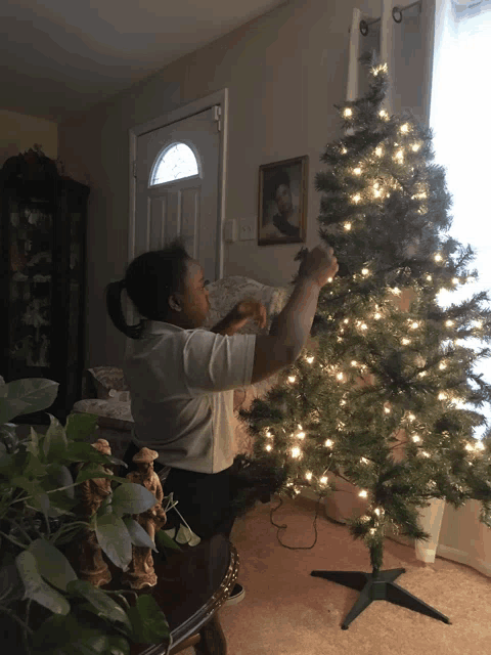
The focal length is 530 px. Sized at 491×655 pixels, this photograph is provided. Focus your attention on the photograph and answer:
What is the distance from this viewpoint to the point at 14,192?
4.20m

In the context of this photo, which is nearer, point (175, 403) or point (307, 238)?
point (175, 403)

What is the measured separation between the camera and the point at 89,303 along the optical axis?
15.0ft

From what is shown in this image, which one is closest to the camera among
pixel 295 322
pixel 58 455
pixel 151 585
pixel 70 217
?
pixel 58 455

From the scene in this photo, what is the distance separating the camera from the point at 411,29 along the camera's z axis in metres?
2.34

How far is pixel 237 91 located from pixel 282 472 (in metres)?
2.42

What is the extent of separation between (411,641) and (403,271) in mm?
1115

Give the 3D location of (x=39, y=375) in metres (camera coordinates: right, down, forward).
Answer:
(-1.68, 0.39, 4.29)

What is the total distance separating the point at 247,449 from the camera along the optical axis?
7.85 feet

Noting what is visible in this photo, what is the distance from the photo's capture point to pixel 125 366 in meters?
1.31

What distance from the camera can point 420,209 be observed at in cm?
158

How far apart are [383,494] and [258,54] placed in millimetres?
2613

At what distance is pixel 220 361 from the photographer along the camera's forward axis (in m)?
1.11

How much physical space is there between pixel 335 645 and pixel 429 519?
0.69 metres

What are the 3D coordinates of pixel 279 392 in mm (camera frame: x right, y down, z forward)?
(110, 208, 1687)

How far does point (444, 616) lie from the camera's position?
66.7 inches

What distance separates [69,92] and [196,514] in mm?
3969

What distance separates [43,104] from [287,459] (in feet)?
13.3

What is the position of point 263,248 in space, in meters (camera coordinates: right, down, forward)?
(0.10, -0.45, 2.99)

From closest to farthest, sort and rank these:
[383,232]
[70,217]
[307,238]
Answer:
[383,232] → [307,238] → [70,217]

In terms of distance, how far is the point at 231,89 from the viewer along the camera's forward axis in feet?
10.6

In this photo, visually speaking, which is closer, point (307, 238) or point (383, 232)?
point (383, 232)

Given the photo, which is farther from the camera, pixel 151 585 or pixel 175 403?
pixel 175 403
